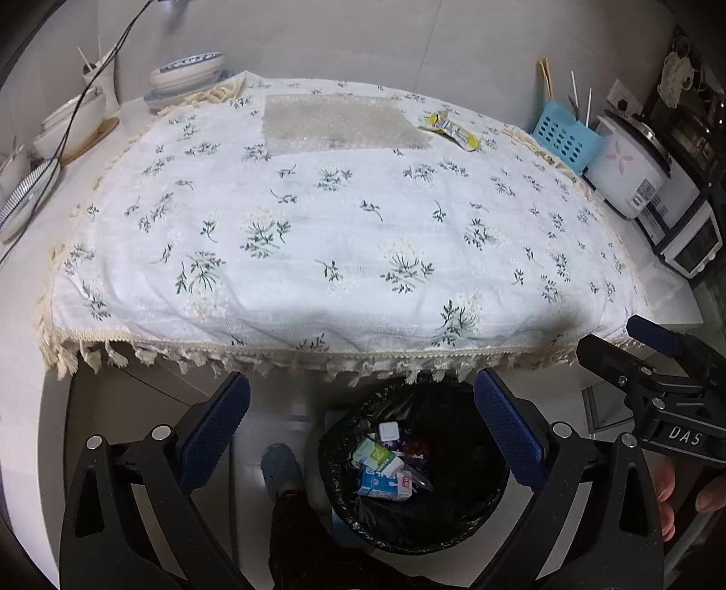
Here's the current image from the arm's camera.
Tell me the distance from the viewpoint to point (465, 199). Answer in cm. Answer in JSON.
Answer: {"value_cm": 28.4}
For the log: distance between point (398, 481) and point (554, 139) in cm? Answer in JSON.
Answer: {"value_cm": 82.2}
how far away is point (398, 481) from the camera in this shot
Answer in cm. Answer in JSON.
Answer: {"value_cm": 48.1}
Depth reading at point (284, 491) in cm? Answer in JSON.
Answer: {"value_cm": 70.5}
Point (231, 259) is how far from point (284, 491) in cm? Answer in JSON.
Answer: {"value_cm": 83.2}
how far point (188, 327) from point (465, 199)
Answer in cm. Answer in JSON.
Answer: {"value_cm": 29.7}
